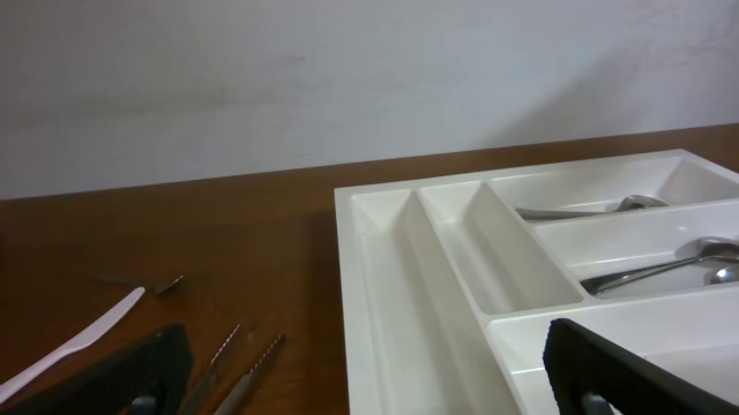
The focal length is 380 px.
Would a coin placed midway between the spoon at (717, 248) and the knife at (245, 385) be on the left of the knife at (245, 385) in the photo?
no
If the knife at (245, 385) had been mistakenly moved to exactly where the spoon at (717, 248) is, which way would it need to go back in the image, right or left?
left
